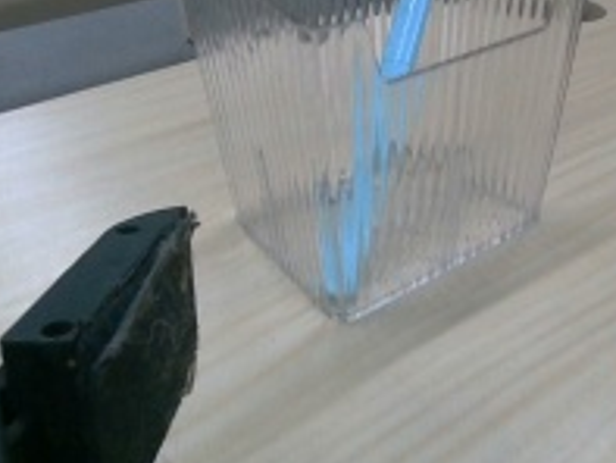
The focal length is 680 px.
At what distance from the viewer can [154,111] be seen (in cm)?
39.1

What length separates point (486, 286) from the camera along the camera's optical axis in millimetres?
245

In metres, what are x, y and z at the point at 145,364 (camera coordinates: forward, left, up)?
(0.080, 0.018, -0.015)

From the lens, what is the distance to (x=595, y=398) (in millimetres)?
201

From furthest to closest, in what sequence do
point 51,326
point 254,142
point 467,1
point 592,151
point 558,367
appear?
point 592,151 → point 467,1 → point 254,142 → point 558,367 → point 51,326

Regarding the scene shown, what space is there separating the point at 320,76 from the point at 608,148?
0.623 ft

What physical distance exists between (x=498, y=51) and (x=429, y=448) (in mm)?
119

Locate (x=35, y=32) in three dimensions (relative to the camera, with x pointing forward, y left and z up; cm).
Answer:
(225.1, 88.0, 64.8)

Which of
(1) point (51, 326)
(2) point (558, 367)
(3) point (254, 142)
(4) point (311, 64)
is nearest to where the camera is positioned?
(1) point (51, 326)

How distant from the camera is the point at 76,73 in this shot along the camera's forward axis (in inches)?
77.50

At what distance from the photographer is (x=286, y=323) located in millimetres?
243

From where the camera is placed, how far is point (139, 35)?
216.8 centimetres

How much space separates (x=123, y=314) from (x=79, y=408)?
0.01 meters

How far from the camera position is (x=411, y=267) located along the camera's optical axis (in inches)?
9.27

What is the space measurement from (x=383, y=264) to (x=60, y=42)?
218.7 cm

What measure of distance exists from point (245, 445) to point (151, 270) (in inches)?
5.29

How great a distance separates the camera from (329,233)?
21.2 centimetres

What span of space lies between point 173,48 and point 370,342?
196.3 cm

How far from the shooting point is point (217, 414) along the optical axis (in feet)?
0.71

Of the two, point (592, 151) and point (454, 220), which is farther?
point (592, 151)

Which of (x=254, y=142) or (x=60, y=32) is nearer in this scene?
(x=254, y=142)

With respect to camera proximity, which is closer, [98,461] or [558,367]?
[98,461]

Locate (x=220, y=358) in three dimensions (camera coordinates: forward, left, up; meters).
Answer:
(0.233, 0.029, -0.042)
